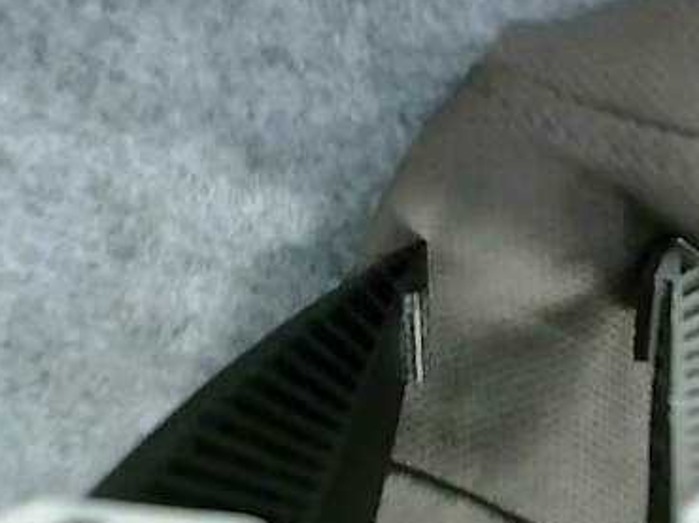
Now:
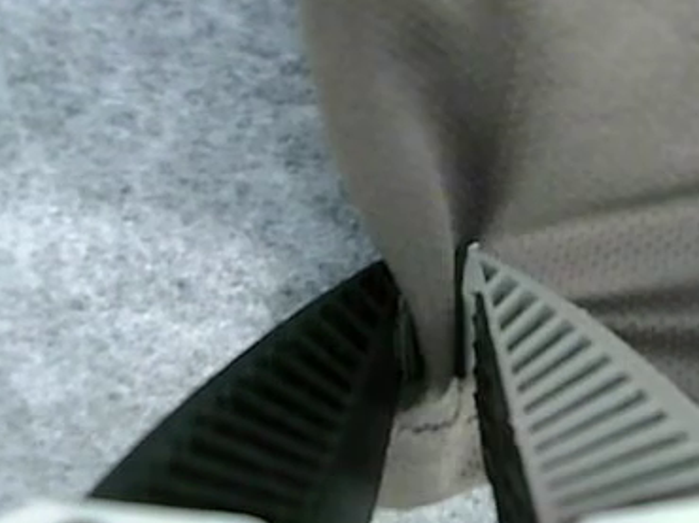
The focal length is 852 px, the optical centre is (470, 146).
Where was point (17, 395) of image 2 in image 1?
out of view
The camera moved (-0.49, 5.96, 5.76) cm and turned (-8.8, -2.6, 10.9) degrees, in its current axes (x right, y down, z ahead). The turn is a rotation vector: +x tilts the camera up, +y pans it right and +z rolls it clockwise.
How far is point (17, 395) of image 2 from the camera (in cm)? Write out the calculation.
Same point in image 1: out of view, so can't triangulate
Depth ≈ 13.5 cm
